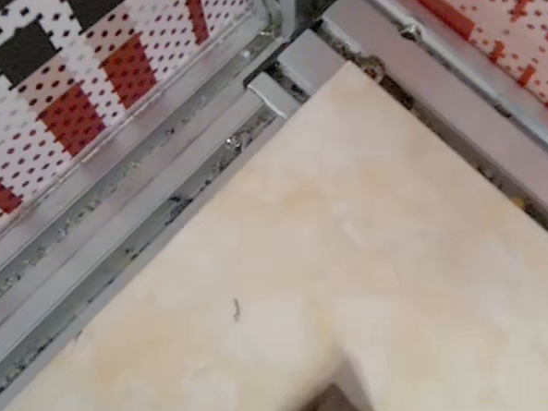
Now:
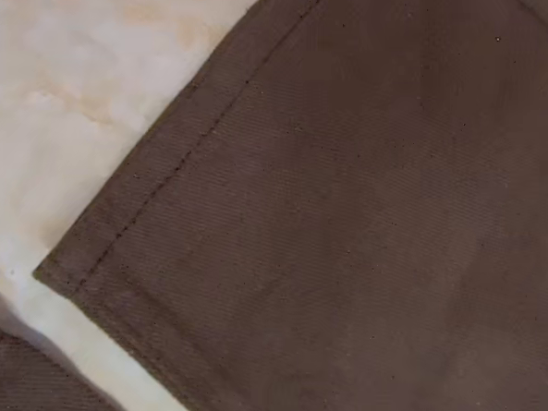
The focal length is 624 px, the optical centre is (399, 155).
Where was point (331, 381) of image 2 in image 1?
out of view
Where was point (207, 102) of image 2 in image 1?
out of view
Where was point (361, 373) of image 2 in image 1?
out of view
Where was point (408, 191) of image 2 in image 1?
out of view
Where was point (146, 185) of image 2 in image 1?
out of view
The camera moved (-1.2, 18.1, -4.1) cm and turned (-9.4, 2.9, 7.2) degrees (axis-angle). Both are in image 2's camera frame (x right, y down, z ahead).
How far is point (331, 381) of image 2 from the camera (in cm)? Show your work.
Same point in image 1: out of view, so can't triangulate
Depth by eye ≈ 21.5 cm
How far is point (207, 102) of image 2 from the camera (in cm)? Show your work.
Same point in image 1: out of view, so can't triangulate
Depth by eye ≈ 23.1 cm
